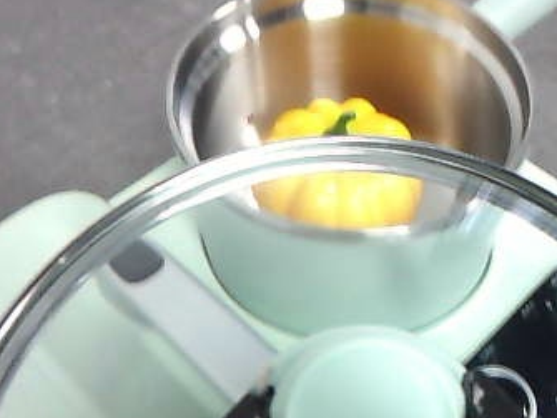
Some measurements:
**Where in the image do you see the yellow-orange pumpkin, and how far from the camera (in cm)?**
x=345, y=202, 32.4 cm

